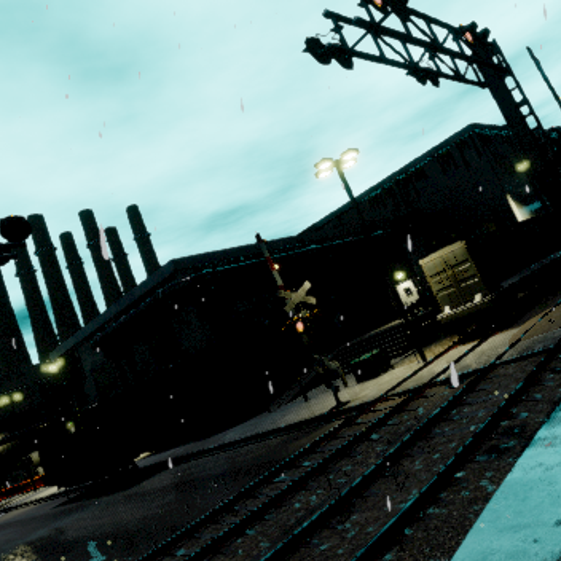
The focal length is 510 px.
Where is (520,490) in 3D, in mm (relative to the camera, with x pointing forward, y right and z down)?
(7382, 3473, 2942)

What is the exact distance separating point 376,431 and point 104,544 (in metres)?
9.13

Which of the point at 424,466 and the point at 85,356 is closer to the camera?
the point at 424,466

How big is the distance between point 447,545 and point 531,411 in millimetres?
4373

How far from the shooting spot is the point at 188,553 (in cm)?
1166

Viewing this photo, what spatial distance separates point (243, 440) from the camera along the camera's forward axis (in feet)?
80.5

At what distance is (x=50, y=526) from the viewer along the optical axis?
88.8 ft

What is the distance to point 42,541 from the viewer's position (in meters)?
23.7

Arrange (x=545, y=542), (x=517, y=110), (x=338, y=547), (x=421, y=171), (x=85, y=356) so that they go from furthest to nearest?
1. (x=421, y=171)
2. (x=85, y=356)
3. (x=517, y=110)
4. (x=338, y=547)
5. (x=545, y=542)

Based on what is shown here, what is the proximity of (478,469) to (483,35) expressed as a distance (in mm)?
10366

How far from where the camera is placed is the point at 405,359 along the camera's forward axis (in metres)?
27.4

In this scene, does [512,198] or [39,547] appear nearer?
[39,547]

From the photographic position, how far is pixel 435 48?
10.9 m

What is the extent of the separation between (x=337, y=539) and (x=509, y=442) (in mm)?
3412

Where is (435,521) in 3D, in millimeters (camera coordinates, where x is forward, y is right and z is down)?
(7519, 2259, 3354)

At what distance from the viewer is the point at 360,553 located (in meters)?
7.10

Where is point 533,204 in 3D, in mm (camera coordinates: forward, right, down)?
(51536, 27372, -8265)

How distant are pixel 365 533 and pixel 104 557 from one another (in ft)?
32.9

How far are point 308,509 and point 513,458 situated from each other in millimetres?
4492

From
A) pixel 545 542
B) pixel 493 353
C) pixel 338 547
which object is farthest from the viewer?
pixel 493 353

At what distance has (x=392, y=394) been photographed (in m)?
17.9

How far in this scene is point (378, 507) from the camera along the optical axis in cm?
910

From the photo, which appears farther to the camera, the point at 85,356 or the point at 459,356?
the point at 85,356
